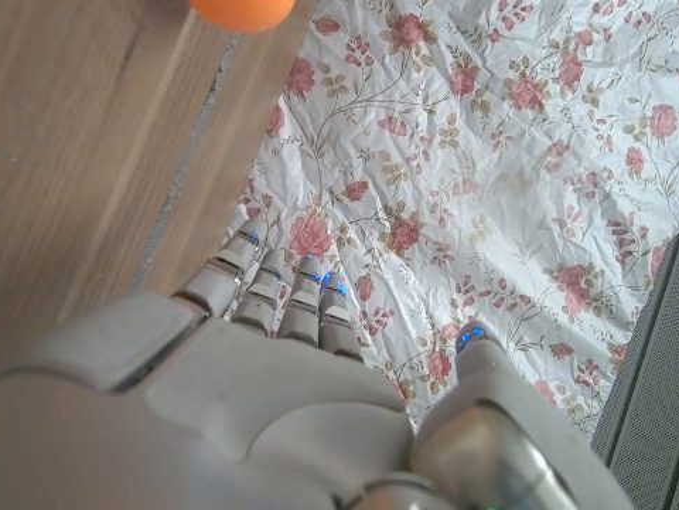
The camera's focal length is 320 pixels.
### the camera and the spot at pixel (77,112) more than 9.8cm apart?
yes

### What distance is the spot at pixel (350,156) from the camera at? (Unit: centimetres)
57.8cm

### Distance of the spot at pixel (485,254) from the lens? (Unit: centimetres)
61.0cm

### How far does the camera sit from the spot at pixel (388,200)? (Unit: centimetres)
58.6cm

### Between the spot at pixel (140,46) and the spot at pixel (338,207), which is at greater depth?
the spot at pixel (338,207)

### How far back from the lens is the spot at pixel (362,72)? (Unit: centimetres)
57.5cm

